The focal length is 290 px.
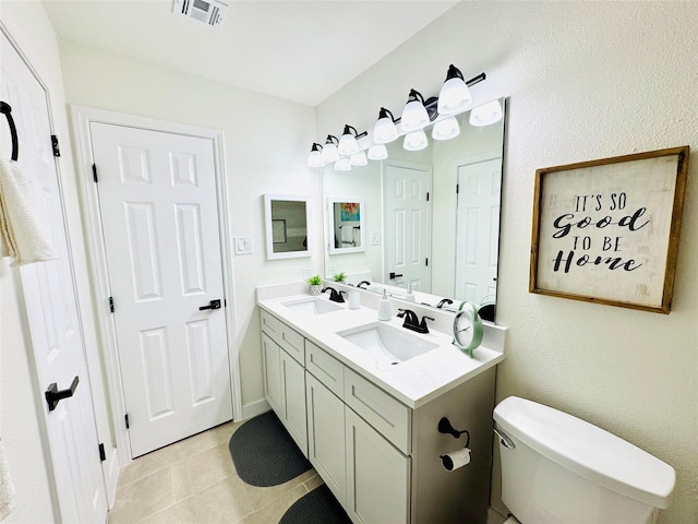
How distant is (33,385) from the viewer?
0.85 metres

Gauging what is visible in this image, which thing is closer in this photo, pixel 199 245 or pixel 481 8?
pixel 481 8

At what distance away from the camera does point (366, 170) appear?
2.01 meters

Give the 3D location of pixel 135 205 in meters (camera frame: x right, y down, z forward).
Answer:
(-1.30, -0.34, 1.76)

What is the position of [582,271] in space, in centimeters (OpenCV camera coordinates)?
(85, 3, 105)

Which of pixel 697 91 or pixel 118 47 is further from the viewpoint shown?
pixel 118 47

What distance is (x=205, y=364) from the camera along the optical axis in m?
2.07

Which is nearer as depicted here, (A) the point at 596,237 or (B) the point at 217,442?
(A) the point at 596,237

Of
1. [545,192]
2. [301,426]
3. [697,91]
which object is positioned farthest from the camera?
[301,426]

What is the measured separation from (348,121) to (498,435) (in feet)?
6.64

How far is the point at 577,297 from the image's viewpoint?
1.06 meters

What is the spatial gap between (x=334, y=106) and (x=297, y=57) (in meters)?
0.51

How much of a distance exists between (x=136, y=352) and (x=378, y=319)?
1549 mm

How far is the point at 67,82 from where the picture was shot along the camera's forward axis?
157 centimetres

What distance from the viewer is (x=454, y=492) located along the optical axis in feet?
3.94

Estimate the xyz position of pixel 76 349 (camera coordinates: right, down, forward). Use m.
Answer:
(-1.23, 0.40, 1.31)

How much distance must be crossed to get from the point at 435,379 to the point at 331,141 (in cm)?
175

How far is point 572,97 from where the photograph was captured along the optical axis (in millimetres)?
1039

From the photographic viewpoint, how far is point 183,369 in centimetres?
199

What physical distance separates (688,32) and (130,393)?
9.69ft

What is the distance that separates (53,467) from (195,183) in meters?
1.56

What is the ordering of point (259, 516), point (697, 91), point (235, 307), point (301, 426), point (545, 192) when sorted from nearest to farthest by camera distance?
point (697, 91), point (545, 192), point (259, 516), point (301, 426), point (235, 307)

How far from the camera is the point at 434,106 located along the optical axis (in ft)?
4.80
